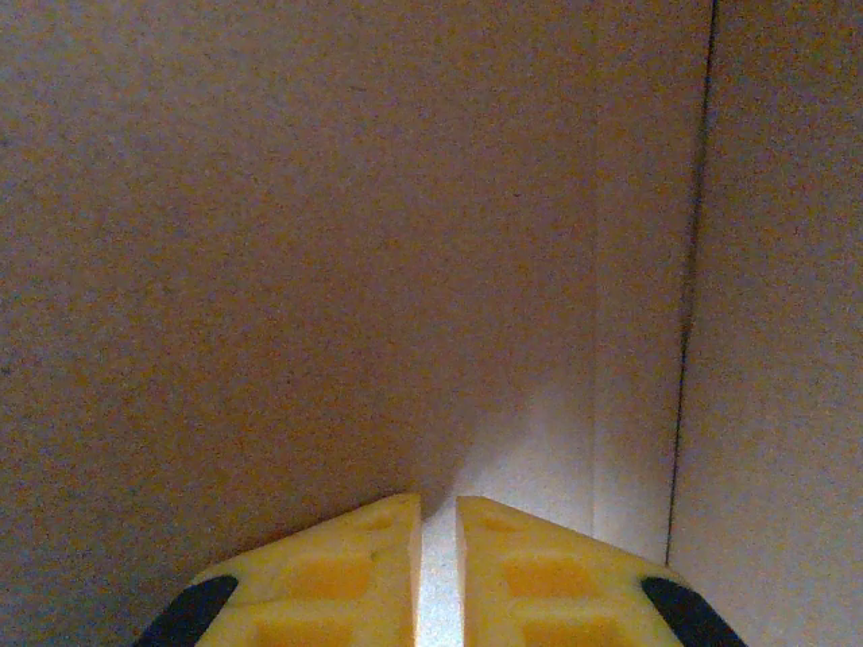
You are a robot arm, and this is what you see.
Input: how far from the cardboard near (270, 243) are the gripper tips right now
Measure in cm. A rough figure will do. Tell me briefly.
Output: The distance from the fingertips to the cardboard near (270, 243) is 6 cm.
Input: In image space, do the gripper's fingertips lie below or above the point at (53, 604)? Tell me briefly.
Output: The gripper's fingertips appear above the point at (53, 604) in the picture.
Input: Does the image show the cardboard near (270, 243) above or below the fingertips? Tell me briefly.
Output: The cardboard near (270, 243) appears above the fingertips in the image.
